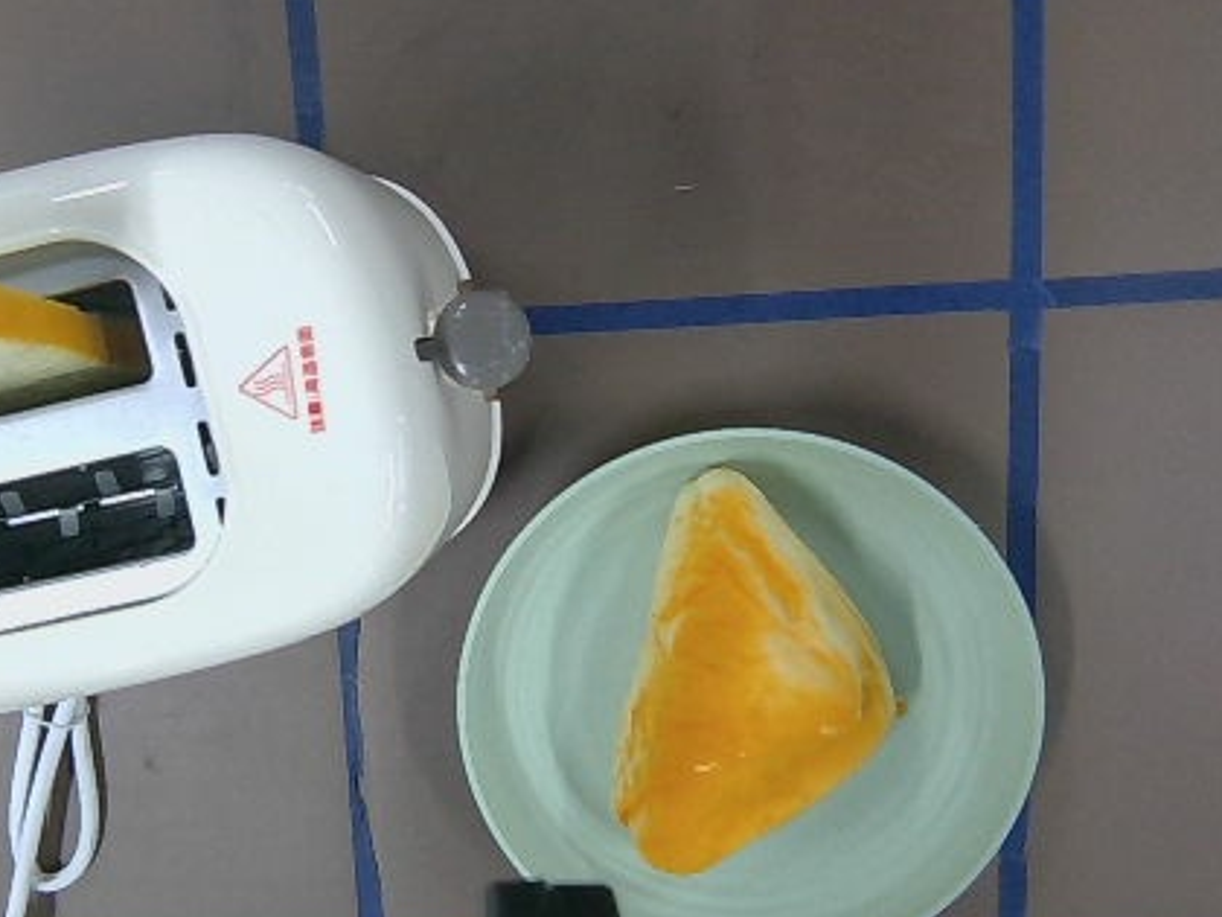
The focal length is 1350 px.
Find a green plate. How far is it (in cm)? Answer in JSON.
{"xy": [880, 857], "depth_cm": 48.6}
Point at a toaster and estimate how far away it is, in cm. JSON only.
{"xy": [187, 519], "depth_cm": 33.1}
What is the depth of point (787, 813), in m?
0.463
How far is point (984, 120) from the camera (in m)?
0.445
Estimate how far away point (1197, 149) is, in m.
0.439
